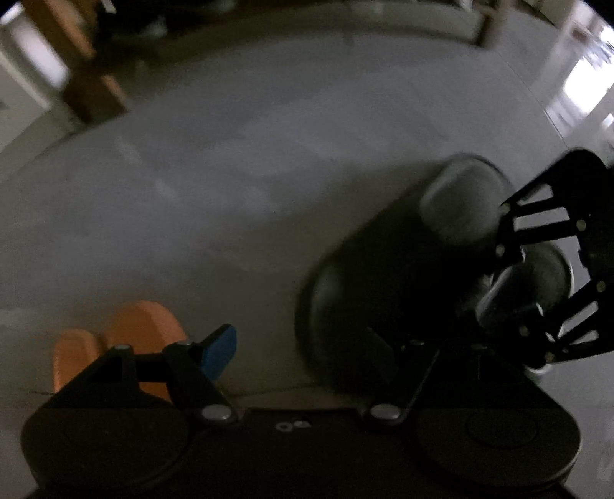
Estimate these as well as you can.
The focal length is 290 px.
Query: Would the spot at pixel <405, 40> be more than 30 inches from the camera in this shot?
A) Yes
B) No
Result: B
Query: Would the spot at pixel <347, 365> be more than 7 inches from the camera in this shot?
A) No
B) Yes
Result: B
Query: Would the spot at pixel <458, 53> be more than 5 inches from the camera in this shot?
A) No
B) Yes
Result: B
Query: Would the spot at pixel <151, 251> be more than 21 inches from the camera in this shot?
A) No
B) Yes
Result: A
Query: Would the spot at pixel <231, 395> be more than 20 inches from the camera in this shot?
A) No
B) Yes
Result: A
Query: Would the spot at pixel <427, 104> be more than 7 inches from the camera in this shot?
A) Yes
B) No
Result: A
